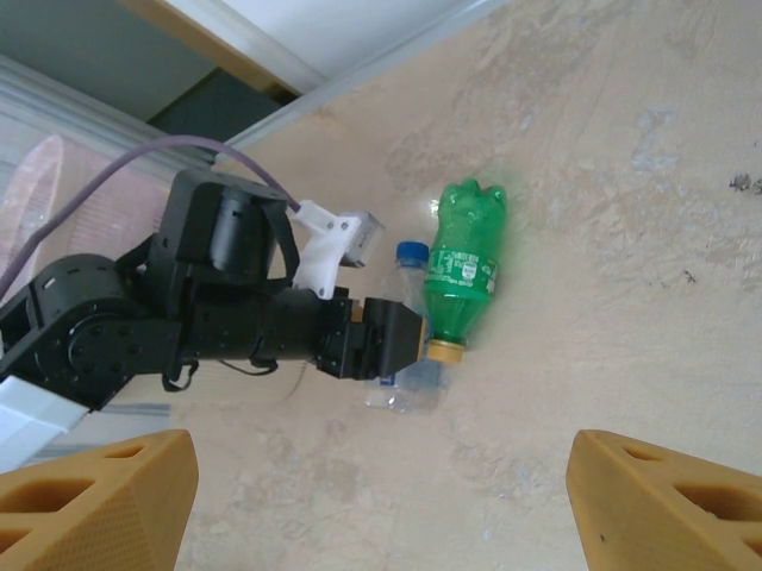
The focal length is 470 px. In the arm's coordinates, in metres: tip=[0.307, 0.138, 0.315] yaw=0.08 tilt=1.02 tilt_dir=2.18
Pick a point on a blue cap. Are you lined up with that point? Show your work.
Blue cap: at (408, 250)
Where the gripper would land if lowered vertically: (677, 455)
Gap right in the image ≈ -0.184 m
Gap up in the image ≈ 0.187 m
Image right, in the arm's axes = (cos(yaw), sin(yaw)) = (cos(0.08), sin(0.08)) = (0.997, 0.080)
Image up, in the arm's axes = (-sin(yaw), cos(yaw)) = (-0.080, 0.997)
Move = gap right × image right + gap up × image up = -0.184 × (0.997, 0.080) + 0.187 × (-0.080, 0.997) = (-0.198, 0.172) m
Goal = tip + move = (0.307, 0.138) + (-0.198, 0.172) = (0.109, 0.310) m
Distance to move = √((-0.198)² + 0.172²) = 0.262 m
Lined up (within 0.02 m)? 0.262 ≥ 0.02, so no
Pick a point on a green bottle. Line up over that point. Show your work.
Green bottle: at (467, 246)
Where the gripper would land if lowered vertically: (677, 455)
Gap right in the image ≈ -0.117 m
Gap up in the image ≈ 0.169 m
Image right, in the arm's axes = (cos(yaw), sin(yaw)) = (cos(0.08), sin(0.08)) = (0.997, 0.080)
Image up, in the arm's axes = (-sin(yaw), cos(yaw)) = (-0.080, 0.997)
Move = gap right × image right + gap up × image up = -0.117 × (0.997, 0.080) + 0.169 × (-0.080, 0.997) = (-0.130, 0.159) m
Goal = tip + move = (0.307, 0.138) + (-0.130, 0.159) = (0.177, 0.297) m
Distance to move = √((-0.130)² + 0.159²) = 0.205 m
Lined up already (within 0.02 m)? 0.205 ≥ 0.02, so no
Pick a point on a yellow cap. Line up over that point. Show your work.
Yellow cap: at (443, 351)
Where the gripper would land if lowered vertically: (677, 455)
Gap right in the image ≈ -0.152 m
Gap up in the image ≈ 0.084 m
Image right, in the arm's axes = (cos(yaw), sin(yaw)) = (cos(0.08), sin(0.08)) = (0.997, 0.080)
Image up, in the arm's axes = (-sin(yaw), cos(yaw)) = (-0.080, 0.997)
Move = gap right × image right + gap up × image up = -0.152 × (0.997, 0.080) + 0.084 × (-0.080, 0.997) = (-0.158, 0.072) m
Goal = tip + move = (0.307, 0.138) + (-0.158, 0.072) = (0.149, 0.210) m
Distance to move = √((-0.158)² + 0.072²) = 0.174 m
Lined up already (within 0.02 m)? 0.174 ≥ 0.02, so no
